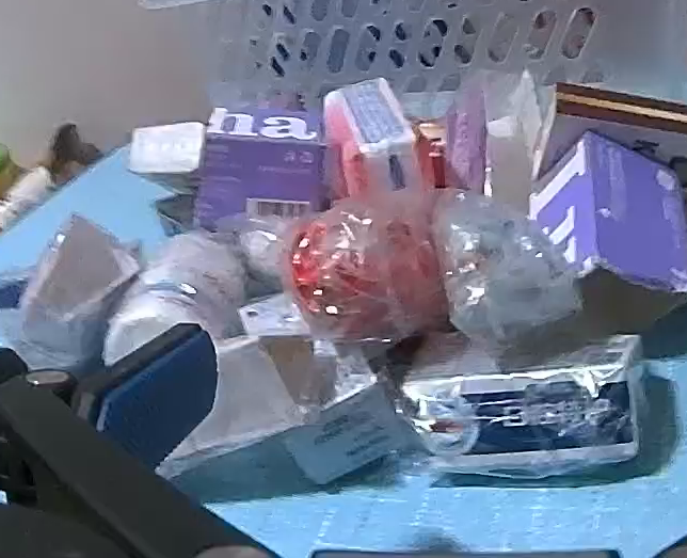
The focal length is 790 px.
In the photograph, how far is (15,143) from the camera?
120.7cm

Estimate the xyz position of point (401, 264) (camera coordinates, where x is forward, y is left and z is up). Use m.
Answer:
(0.217, -0.016, 0.004)

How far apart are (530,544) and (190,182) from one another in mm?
237

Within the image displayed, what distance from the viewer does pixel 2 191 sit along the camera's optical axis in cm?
114.8

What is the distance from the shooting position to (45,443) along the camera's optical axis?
0.08 m

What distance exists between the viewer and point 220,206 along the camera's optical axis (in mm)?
313

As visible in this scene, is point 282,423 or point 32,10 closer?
point 282,423

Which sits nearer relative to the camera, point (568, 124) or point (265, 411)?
point (265, 411)

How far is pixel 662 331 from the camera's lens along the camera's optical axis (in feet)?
0.81

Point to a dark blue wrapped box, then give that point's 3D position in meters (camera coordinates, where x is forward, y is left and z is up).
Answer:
[534, 414], at (0.201, -0.049, -0.036)

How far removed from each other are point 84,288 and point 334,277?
0.349ft

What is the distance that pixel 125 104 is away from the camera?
3.831ft

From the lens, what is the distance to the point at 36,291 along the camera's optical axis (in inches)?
10.53

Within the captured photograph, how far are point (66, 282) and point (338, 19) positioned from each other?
0.17 metres

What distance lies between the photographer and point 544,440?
0.20 metres

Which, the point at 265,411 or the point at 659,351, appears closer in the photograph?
the point at 265,411

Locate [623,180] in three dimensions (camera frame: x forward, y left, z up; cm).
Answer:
(23.6, -8.7, 3.0)

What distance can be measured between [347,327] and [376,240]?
0.03 metres
